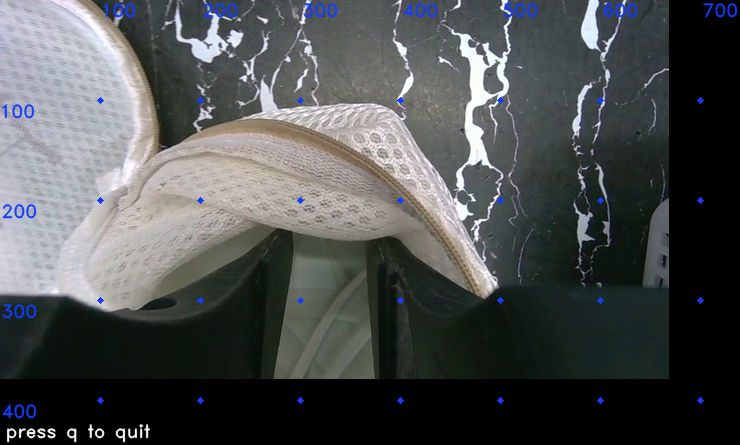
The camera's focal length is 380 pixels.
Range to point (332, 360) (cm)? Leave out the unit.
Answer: 18.6
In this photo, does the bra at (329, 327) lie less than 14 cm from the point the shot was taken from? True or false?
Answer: false
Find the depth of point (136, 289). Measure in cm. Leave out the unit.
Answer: 12.6
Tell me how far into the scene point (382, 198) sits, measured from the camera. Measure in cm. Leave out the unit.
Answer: 11.9
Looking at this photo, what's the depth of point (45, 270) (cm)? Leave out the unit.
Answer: 17.0
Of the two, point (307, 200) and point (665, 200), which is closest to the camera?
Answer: point (307, 200)
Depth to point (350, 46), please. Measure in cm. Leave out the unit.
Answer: 17.9
